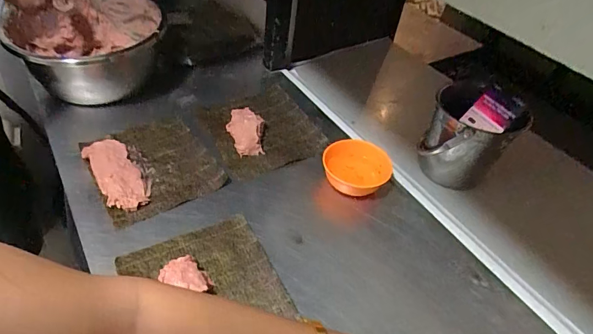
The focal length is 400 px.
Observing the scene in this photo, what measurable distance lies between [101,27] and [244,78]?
35.4 centimetres

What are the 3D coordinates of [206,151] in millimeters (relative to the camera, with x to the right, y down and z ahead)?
(-156, -26, 680)

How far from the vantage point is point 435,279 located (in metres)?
0.544

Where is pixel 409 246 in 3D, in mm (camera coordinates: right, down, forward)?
(158, 113, 578)

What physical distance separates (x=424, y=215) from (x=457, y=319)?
16.7cm

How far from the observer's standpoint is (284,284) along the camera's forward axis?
0.516 metres

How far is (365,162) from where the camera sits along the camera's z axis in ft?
2.147

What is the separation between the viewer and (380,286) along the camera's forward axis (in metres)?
0.528

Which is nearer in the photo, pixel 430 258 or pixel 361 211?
pixel 430 258

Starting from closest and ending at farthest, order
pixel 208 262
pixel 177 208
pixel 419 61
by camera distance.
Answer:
1. pixel 208 262
2. pixel 177 208
3. pixel 419 61

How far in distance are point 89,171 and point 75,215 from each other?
0.291ft

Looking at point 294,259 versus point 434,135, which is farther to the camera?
point 434,135

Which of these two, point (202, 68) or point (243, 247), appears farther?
point (202, 68)

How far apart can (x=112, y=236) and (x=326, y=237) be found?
1.024 feet

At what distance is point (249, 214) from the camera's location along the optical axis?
23.66 inches

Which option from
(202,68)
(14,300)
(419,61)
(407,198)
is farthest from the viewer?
(419,61)

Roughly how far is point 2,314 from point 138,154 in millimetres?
482

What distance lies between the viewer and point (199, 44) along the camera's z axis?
80.3 cm

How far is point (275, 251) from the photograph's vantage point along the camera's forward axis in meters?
0.556

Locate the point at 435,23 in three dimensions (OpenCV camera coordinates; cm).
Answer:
(33.8, -35.1, 104.0)

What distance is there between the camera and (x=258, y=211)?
60.9cm

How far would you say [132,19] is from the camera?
2.738ft

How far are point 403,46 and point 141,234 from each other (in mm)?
826
